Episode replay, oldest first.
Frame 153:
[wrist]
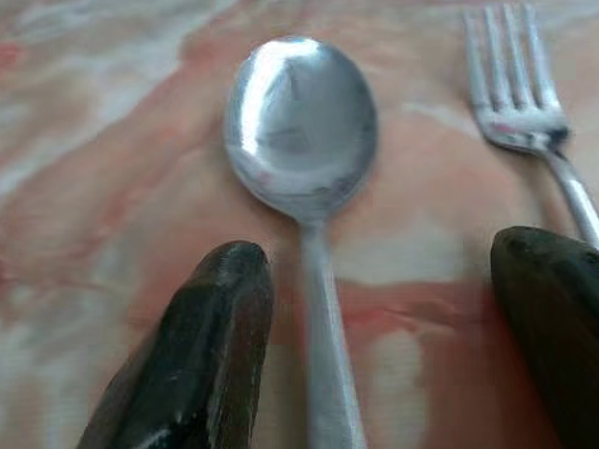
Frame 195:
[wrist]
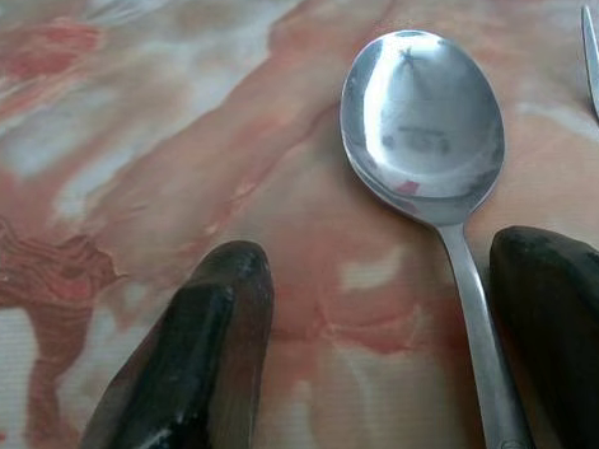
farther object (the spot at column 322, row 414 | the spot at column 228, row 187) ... spot at column 228, row 187
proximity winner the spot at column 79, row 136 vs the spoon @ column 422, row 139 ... spoon @ column 422, row 139
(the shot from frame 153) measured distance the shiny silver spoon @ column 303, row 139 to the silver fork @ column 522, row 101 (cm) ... 6.4
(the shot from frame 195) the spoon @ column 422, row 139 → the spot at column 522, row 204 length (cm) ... 2.8
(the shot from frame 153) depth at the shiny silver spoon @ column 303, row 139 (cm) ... 13.4
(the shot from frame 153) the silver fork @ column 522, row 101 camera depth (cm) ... 14.1
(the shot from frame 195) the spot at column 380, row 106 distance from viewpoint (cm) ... 12.8
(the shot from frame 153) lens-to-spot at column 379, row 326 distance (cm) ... 10.5
